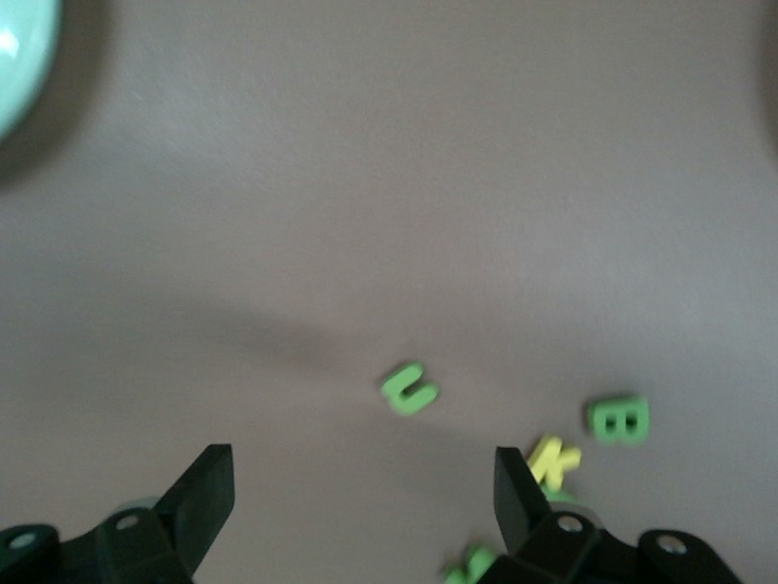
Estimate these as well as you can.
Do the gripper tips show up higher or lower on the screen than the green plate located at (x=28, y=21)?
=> Lower.
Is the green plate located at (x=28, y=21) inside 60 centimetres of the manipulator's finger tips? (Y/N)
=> Y.
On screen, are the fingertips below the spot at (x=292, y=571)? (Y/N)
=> N.
